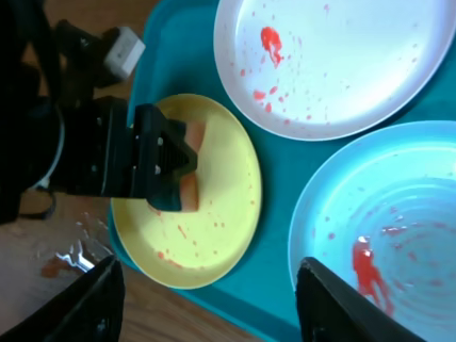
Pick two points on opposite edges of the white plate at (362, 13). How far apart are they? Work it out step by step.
True span ~ 17.9 cm
Edge pixels: (214, 49), (446, 49)
Span in the image = 446 - 214 = 232 px
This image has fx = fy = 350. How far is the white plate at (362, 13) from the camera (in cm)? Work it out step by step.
Distance from the camera = focal length * true span / span in the image = 350 * 17.9 / 232 = 27.0 cm
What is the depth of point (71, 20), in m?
0.516
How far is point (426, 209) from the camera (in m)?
0.235
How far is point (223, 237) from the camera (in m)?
0.326
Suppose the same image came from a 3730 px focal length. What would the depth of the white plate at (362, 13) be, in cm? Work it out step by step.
Distance from the camera = focal length * true span / span in the image = 3730 * 17.9 / 232 = 287.8 cm
